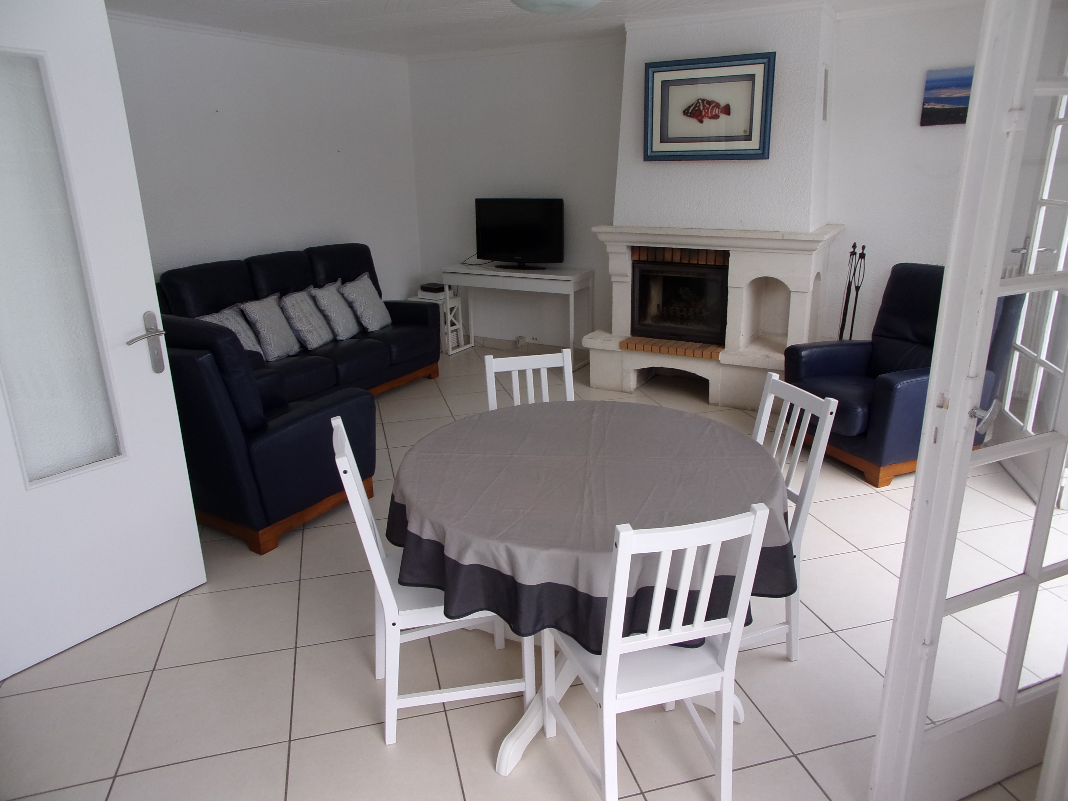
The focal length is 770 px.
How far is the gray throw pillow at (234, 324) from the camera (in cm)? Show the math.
Endpoints: (202, 315), (262, 355)
Physical size: about 43.6 cm
Size in the image = sqrt((262 - 202)^2 + (355 - 315)^2) = 72 px
Depth = focal length * physical size / size in the image = 770 * 43.6 / 72 = 466.3 cm
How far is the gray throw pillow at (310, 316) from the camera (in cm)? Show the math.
Endpoints: (290, 293), (320, 346)
Physical size: about 40.7 cm
Size in the image = sqrt((320 - 290)^2 + (346 - 293)^2) = 61 px
Depth = focal length * physical size / size in the image = 770 * 40.7 / 61 = 513.8 cm
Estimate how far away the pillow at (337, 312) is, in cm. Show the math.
Endpoints: (325, 285), (347, 338)
Physical size: about 40.7 cm
Size in the image = sqrt((347 - 325)^2 + (338 - 285)^2) = 57 px
Depth = focal length * physical size / size in the image = 770 * 40.7 / 57 = 549.8 cm
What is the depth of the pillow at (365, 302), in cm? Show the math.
Endpoints: (353, 280), (379, 329)
Physical size: about 40.6 cm
Size in the image = sqrt((379 - 353)^2 + (329 - 280)^2) = 55 px
Depth = focal length * physical size / size in the image = 770 * 40.6 / 55 = 568.4 cm
